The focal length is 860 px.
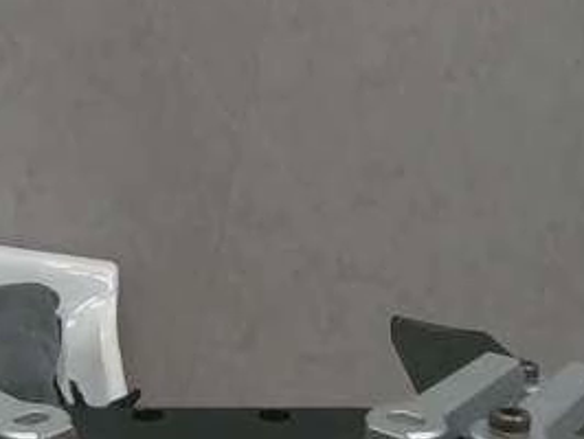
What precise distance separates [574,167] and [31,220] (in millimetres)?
442

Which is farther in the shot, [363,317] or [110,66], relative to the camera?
[363,317]

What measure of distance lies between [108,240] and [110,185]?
4.4 centimetres

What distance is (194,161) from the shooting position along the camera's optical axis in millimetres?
659

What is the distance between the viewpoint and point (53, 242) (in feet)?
2.115

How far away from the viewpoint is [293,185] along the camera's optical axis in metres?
0.688

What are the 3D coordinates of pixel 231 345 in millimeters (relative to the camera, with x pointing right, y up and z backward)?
(-51, -103, -717)

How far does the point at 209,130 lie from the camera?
0.654 m

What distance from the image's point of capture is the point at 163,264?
2.224ft

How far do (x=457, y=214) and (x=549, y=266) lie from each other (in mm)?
99

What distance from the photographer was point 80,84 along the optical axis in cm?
61.4

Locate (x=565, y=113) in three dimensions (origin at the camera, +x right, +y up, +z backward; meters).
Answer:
(0.218, 0.088, -0.730)

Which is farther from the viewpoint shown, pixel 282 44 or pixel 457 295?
pixel 457 295

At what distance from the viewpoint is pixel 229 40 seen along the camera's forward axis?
2.088ft

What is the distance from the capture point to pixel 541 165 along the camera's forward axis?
739mm

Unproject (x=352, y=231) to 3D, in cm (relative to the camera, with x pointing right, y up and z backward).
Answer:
(4.6, -0.9, -71.4)

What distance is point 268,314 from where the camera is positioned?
2.355 ft

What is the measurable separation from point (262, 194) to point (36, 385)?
241 mm

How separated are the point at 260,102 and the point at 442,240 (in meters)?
0.196

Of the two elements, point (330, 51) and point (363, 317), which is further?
point (363, 317)

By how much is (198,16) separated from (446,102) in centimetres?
21.1
